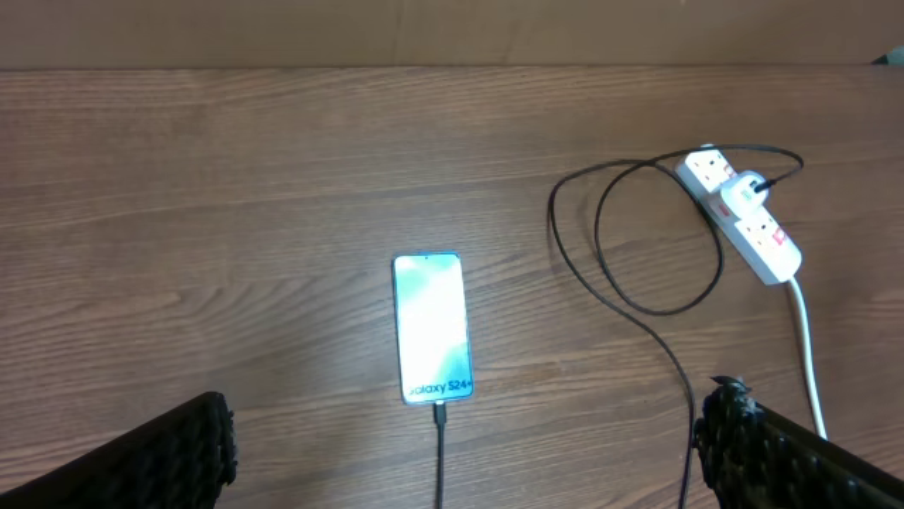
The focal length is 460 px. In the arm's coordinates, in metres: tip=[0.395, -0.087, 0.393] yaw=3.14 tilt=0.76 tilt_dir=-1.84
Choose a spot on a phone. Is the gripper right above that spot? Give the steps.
Phone: pixel (428, 280)
Spot straight below the gripper: (356, 390)
Gap right in the picture ~ 0.071 m
Gap up in the picture ~ 0.117 m
Picture right, in the arm's axes = (cos(yaw), sin(yaw)) = (cos(3.14), sin(3.14)) = (-1.000, 0.002)
Picture up, in the arm's axes = (-sin(yaw), cos(yaw)) = (-0.002, -1.000)
Move = gap right * picture right + gap up * picture up = 0.071 * (-1.000, 0.002) + 0.117 * (-0.002, -1.000) = (-0.071, -0.117) m
Goal = tip + move = (0.395, -0.087) + (-0.071, -0.117) = (0.324, -0.204) m
Distance to move = sqrt((-0.071)**2 + (-0.117)**2) = 0.137 m
Lined up (within 0.02 m)? 0.137 >= 0.02, so no
